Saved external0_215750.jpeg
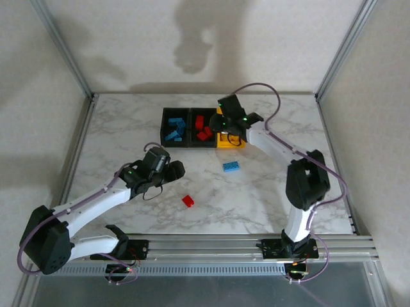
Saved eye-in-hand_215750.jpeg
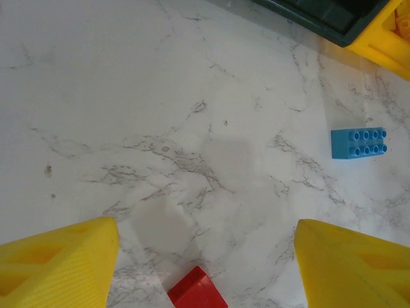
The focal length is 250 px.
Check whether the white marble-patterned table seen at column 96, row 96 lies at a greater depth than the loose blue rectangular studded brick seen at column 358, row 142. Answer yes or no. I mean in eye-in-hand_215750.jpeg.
no
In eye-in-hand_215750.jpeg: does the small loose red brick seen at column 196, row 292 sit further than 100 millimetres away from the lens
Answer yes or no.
yes
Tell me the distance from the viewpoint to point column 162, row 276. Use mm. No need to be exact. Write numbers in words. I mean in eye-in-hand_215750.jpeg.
one hundred ninety-one millimetres
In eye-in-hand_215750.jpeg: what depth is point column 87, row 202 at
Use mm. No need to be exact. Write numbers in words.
one hundred sixty-eight millimetres
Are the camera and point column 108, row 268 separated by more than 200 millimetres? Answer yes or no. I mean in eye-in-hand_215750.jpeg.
no
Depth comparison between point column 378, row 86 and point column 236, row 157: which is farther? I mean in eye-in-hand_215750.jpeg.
point column 378, row 86
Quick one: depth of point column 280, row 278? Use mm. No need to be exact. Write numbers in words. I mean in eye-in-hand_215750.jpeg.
two hundred forty-two millimetres
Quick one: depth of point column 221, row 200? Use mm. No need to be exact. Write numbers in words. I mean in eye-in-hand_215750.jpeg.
two hundred thirteen millimetres
